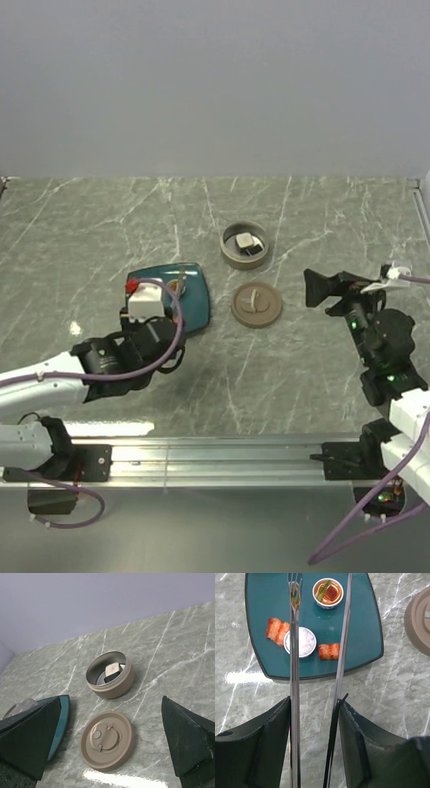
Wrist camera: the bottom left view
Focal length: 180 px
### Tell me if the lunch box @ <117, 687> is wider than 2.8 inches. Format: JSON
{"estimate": true}

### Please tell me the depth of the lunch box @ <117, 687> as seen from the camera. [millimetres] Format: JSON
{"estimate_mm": 384}

